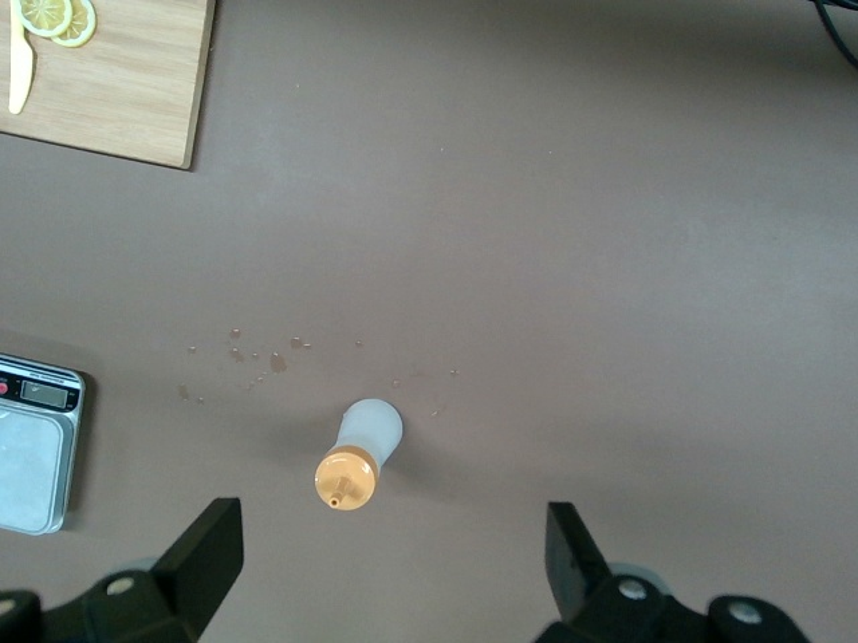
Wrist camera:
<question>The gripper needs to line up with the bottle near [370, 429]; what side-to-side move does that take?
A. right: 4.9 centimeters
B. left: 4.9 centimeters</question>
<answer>B</answer>
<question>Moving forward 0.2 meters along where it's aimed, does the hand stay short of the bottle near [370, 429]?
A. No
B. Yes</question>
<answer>B</answer>
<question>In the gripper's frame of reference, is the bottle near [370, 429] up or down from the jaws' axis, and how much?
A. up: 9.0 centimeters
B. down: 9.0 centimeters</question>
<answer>B</answer>
